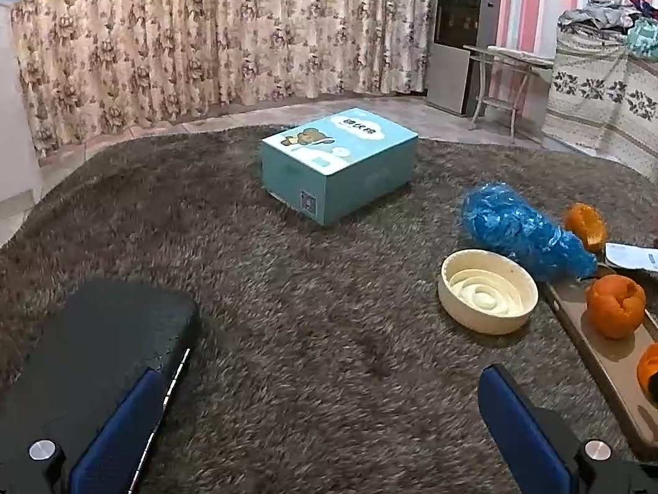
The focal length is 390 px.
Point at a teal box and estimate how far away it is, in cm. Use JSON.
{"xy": [326, 168], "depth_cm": 24.9}
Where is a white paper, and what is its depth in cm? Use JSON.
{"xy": [631, 257], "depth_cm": 22.8}
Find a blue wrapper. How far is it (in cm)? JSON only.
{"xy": [503, 224], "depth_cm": 22.7}
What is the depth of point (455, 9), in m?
2.179
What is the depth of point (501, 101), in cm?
225.7
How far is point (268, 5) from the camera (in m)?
1.952
